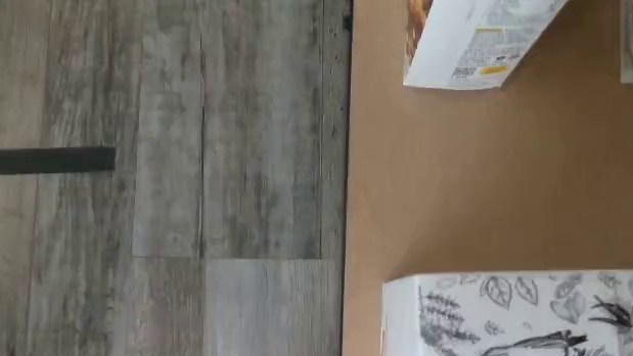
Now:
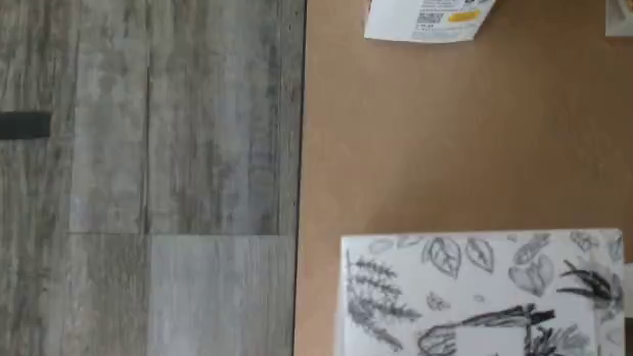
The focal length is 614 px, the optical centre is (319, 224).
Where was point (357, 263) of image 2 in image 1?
[427, 296]
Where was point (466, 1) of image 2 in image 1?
[498, 58]
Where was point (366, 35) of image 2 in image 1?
[405, 83]
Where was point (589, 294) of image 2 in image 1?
[614, 322]
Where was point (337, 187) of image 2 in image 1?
[380, 218]
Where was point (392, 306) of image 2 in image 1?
[456, 331]
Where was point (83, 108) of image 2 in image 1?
[144, 144]
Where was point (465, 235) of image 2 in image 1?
[514, 275]
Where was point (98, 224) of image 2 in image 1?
[158, 249]
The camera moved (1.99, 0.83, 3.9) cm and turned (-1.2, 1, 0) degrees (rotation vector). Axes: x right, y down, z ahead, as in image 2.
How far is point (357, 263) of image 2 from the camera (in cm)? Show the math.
Match in image 1: (427, 296)
Lens distortion: small
With the camera's turn undone = (427, 296) rotated by (1.2, -1, 0) degrees = (416, 283)
Disparity in x = 416 - 357 = 59 px
Pixels from centre = 416 - 319 = 97 px
Depth = (focal length * move right - pixels from centre * move ahead) / disparity = (614 * 1.99 - 97 * 3.9) / 59 = (1221.86 - 378.3) / 59 = 843.56 / 59 = 14.3 cm
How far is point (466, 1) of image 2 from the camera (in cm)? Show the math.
Match in image 1: (498, 58)
Lens distortion: small
With the camera's turn undone = (498, 58) rotated by (1.2, -1, 0) degrees = (487, 45)
Disparity in y = 45 - 1 = 44 px
Pixels from centre = 45 - 224 = -179 px
Depth = (focal length * move down - pixels from centre * move ahead) / disparity = (614 * 0.83 - (-179) * 3.9) / 44 = (509.62 - (-698.1)) / 44 = 1207.72 / 44 = 27.4 cm
